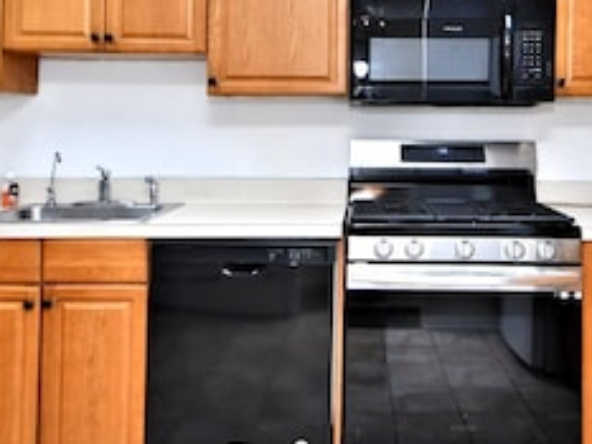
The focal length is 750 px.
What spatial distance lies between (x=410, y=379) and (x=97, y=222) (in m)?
1.22

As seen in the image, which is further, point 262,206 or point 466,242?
point 262,206

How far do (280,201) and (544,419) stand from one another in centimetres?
134

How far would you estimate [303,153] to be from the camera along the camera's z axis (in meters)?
3.15

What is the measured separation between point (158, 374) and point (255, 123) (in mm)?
1075

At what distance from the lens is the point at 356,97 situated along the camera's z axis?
276cm

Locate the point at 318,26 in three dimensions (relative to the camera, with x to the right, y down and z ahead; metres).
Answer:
(0.09, -0.74, 2.78)

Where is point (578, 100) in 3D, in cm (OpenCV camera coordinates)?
(118, -51, 297)

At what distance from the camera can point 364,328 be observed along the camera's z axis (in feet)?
8.27

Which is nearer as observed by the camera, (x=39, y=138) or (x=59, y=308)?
(x=59, y=308)

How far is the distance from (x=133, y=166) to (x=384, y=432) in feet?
4.95

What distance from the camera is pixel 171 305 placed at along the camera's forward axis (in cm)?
264

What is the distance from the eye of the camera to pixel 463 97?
2.73 metres

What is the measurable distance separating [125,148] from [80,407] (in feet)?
3.48

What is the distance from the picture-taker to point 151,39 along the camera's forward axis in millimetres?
2884

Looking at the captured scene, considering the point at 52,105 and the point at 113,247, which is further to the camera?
the point at 52,105

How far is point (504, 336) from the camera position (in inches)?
96.1

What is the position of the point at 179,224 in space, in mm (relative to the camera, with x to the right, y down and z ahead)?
(-378, -3, 2648)

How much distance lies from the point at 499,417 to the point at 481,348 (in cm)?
23

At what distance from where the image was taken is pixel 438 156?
301cm

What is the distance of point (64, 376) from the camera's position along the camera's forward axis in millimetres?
2701
